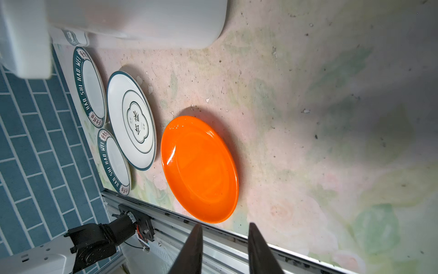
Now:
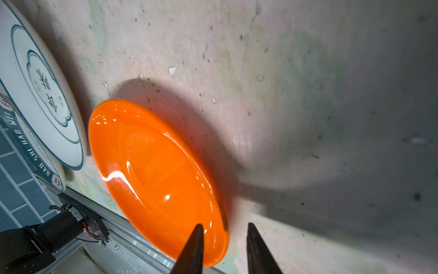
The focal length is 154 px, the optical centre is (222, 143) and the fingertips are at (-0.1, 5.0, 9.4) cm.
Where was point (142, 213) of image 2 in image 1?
[187, 189]
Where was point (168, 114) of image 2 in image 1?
[205, 122]
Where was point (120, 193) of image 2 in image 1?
[173, 177]
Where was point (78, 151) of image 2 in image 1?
[147, 157]
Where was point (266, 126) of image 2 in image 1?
[251, 118]
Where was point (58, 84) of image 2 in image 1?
[145, 116]
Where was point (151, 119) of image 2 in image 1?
[198, 122]
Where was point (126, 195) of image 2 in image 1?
[176, 178]
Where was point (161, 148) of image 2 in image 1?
[201, 141]
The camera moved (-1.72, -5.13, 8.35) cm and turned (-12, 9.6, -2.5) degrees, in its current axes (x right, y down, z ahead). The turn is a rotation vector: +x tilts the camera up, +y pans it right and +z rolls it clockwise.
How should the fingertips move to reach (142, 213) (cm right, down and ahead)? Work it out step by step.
Match in image 1: (187, 189)
Lens distortion: small
With the camera's turn undone = (187, 189) rotated by (12, -9.6, 2.5) degrees = (159, 155)
Parallax in y = 155 - 213 = -58 px
Pixels from centre = 155 - 143 = 12 px
Depth = (focal length * move down - pixels from centre * move ahead) / parallax = (154 * (-5.13) - 12 * 8.35) / (-58) = (-790.02 - 100.2) / (-58) = -890.22 / (-58) = 15.3 cm
Right of the camera ≈ -8.0 cm
Down from the camera ≈ 6.5 cm
From the fingertips = (right, down, depth) - fingertips = (-8.0, 6.5, 15.3) - (-0.1, 5.0, 9.4) = (-7.9, 1.5, 5.9) cm
Is that point where the fingertips would close? no
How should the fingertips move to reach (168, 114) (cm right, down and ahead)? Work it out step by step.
Match in image 1: (205, 122)
Lens distortion: small
With the camera's turn undone = (205, 122) rotated by (12, -9.6, 2.5) degrees = (178, 85)
Parallax in y = 85 - 114 = -29 px
Pixels from centre = 85 - 143 = -58 px
Depth = (focal length * move down - pixels from centre * move ahead) / parallax = (154 * (-5.13) - (-58) * 8.35) / (-29) = (-790.02 - (-484.3)) / (-29) = -305.72 / (-29) = 10.5 cm
Right of the camera ≈ -3.8 cm
Down from the camera ≈ -1.8 cm
From the fingertips = (right, down, depth) - fingertips = (-3.8, -1.8, 10.5) - (-0.1, 5.0, 9.4) = (-3.7, -6.8, 1.1) cm
Is that point where the fingertips would close? no
